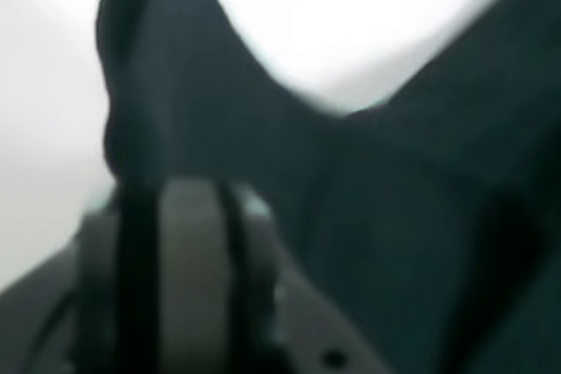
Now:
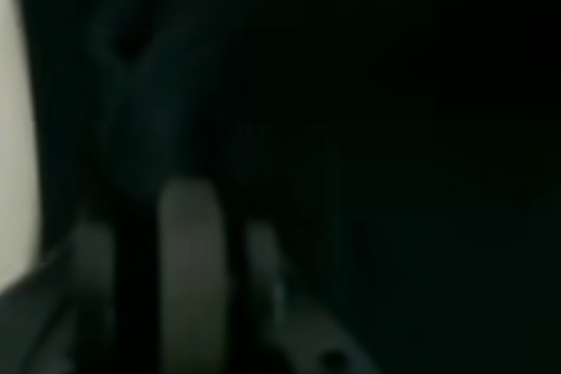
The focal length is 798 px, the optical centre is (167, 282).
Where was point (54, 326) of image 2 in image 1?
on the gripper
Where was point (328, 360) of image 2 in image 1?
on the gripper
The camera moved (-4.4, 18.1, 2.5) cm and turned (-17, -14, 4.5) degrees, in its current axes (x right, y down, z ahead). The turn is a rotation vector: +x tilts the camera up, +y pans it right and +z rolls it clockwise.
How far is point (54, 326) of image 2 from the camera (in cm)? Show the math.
Same point in image 1: it moves with the camera, so can't triangulate
Estimated depth ≈ 9.5 cm
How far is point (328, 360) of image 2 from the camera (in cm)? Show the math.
Same point in image 1: it moves with the camera, so can't triangulate
Estimated depth ≈ 8.8 cm
